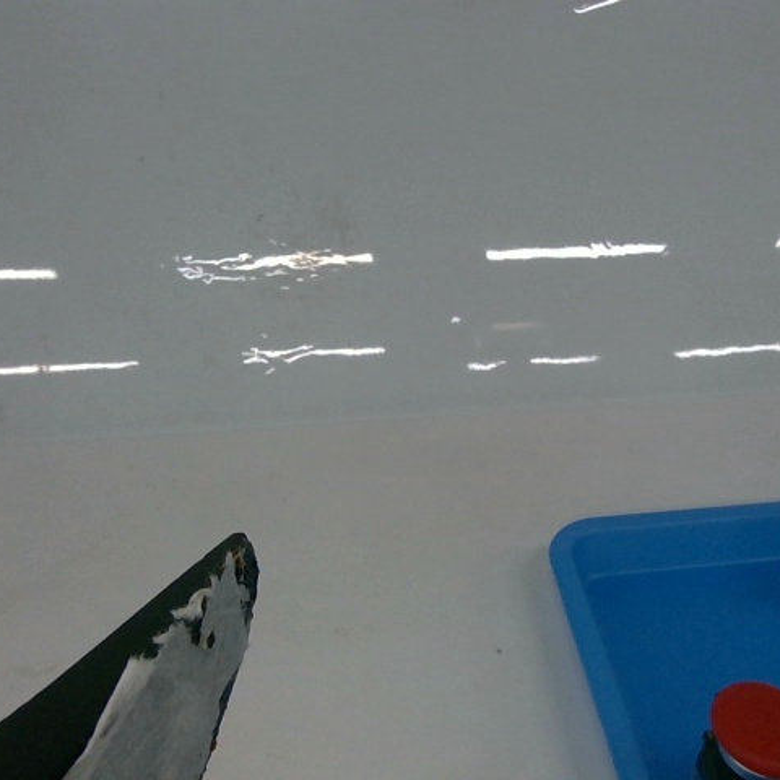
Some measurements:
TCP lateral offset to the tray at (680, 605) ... Right: 5 in.
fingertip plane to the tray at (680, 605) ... 8 in.
